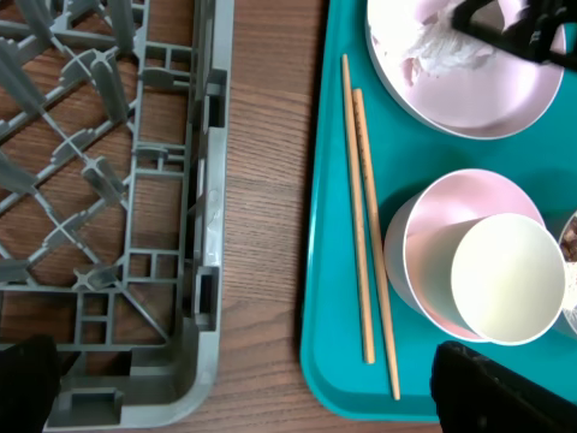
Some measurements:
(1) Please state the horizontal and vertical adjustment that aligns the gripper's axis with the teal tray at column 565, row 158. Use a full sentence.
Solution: Aligning the claw with the teal tray at column 565, row 158 in the gripper's own frame takes 11.5 inches right and 1.4 inches down.
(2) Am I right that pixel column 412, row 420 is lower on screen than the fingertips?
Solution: Yes.
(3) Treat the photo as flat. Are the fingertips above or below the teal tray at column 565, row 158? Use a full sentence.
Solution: In the photo, the fingertips are below the teal tray at column 565, row 158.
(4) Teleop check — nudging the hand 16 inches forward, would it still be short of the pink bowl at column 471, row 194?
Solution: No
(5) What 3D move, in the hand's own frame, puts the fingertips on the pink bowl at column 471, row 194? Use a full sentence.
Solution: Measured from the fingertips in the end effector's frame, the pink bowl at column 471, row 194 lies 6.6 inches right, 1.6 inches down and 7.8 inches forward.
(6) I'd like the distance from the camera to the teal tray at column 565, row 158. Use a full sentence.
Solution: From the lens, the teal tray at column 565, row 158 is about 13.9 inches away.
